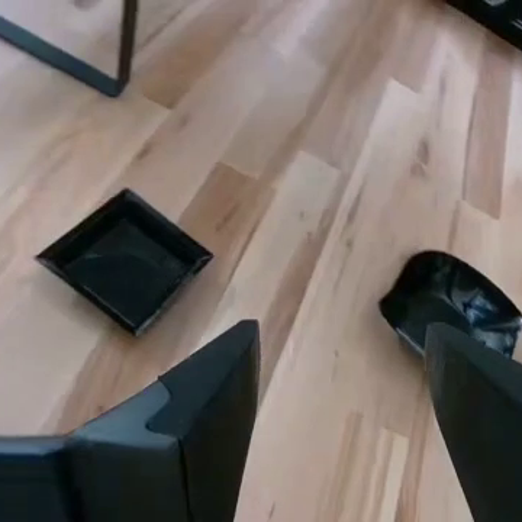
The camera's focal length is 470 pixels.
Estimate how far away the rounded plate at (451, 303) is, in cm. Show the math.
Real size ≈ 8.8 cm
Edge pixels: (397, 277), (512, 354)
Size in the image = sqrt((512 - 397)^2 + (354 - 277)^2) = 138 px
Distance from the camera = focal length * real size / size in the image = 470 * 8.8 / 138 = 30.0 cm
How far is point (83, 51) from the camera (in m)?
0.31
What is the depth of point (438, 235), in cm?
35.9
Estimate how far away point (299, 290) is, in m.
0.29
